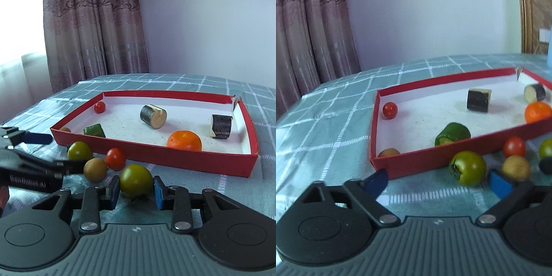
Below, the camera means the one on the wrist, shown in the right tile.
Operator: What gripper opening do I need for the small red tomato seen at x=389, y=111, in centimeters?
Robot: Close to 2.6 centimeters.
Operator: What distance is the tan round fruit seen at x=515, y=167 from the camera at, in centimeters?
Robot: Roughly 14.1 centimeters.
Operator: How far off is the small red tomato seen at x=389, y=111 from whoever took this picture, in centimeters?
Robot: Around 27.0 centimeters.
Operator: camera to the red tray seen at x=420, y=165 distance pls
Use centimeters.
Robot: It's 17.1 centimeters away.
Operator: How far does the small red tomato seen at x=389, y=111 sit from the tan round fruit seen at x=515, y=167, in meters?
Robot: Best guess: 0.209 meters.
